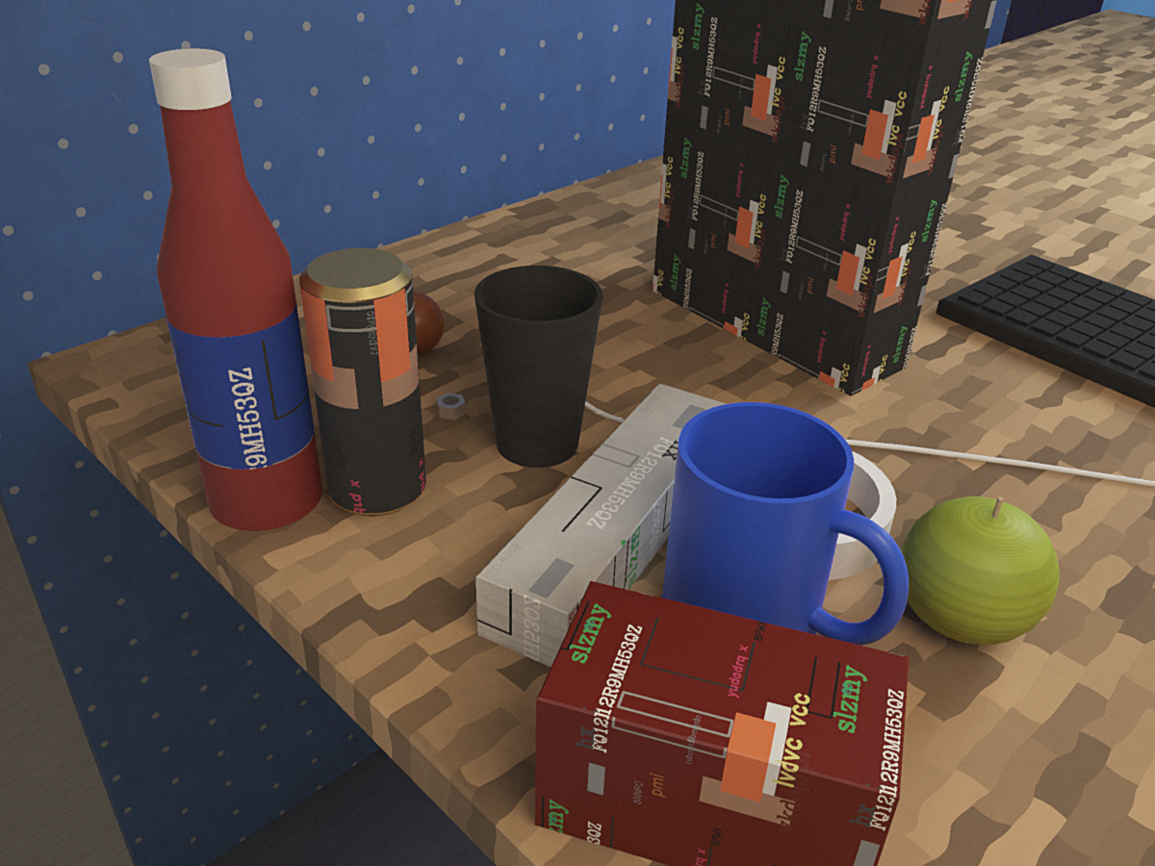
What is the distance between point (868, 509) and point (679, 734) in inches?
9.92

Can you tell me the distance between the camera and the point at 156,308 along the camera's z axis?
900 mm

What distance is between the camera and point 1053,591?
454 millimetres

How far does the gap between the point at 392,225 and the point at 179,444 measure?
0.502 metres

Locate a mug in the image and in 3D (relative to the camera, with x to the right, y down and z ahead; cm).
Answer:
[766, 535], at (7.7, 4.2, 41.5)

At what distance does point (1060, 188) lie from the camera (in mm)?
984

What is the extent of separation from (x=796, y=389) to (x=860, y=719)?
13.50 inches

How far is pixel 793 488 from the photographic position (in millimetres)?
480

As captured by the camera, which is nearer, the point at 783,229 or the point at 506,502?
the point at 506,502

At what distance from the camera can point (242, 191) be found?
454 millimetres

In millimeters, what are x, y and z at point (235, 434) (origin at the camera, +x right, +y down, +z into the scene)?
(-166, 1, 498)

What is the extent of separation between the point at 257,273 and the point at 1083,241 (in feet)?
2.362

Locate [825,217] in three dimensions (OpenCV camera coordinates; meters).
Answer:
(0.151, -0.131, 0.625)

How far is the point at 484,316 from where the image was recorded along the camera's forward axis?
0.535 meters

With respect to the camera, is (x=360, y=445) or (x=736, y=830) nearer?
(x=736, y=830)

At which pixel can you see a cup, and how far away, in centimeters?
(538, 358), 53.6 centimeters

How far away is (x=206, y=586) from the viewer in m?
1.075

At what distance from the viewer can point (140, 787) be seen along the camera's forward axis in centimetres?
113.0
